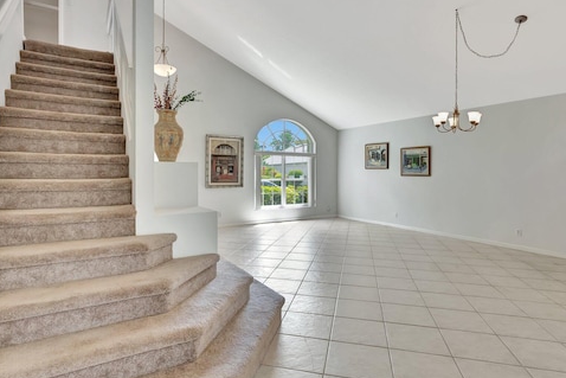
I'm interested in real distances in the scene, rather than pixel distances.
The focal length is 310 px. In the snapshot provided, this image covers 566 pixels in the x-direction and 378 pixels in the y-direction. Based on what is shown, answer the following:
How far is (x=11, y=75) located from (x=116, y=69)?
982 mm

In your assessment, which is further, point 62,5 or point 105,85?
point 62,5

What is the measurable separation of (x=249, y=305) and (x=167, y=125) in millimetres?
1626

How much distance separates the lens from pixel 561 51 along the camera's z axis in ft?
11.9

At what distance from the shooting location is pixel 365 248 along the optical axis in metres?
5.00

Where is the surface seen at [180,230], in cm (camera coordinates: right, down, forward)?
(-74, 29, 225)

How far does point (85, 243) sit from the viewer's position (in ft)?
6.17

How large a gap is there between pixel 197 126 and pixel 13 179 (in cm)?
464

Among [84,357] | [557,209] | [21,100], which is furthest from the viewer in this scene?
[557,209]

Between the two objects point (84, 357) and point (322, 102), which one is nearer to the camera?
point (84, 357)

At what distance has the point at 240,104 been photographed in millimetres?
7136

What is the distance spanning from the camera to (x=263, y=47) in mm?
5711

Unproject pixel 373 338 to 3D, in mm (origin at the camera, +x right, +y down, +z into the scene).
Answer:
(653, 1065, 2289)

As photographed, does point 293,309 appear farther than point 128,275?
Yes

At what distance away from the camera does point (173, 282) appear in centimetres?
179

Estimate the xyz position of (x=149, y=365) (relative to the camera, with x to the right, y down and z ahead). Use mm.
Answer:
(-631, 831, 1515)

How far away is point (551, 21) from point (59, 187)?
191 inches

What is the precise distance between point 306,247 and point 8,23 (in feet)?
14.3

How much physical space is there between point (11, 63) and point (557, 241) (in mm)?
7047

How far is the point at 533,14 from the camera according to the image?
124 inches

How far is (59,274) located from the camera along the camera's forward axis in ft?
5.60

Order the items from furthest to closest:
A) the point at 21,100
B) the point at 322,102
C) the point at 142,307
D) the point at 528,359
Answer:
the point at 322,102
the point at 21,100
the point at 528,359
the point at 142,307

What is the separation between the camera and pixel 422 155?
6.34 m
